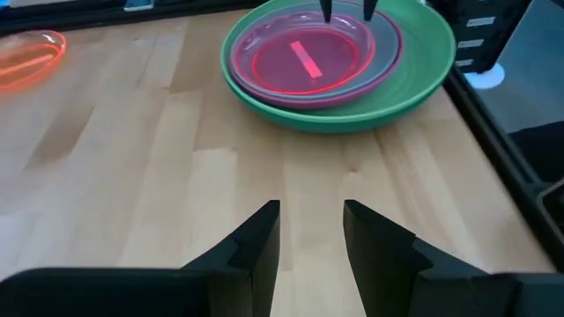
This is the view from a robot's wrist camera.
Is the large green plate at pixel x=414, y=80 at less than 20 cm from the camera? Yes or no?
No

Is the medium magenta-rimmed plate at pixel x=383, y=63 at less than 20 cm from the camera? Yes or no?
No

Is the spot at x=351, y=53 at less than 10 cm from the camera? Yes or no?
No

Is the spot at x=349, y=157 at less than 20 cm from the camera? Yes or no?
No

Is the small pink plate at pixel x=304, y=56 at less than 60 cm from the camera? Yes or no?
Yes

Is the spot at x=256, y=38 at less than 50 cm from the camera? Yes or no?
Yes

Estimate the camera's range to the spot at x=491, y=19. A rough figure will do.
50 cm

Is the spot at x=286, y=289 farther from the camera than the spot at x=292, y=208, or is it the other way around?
The spot at x=292, y=208

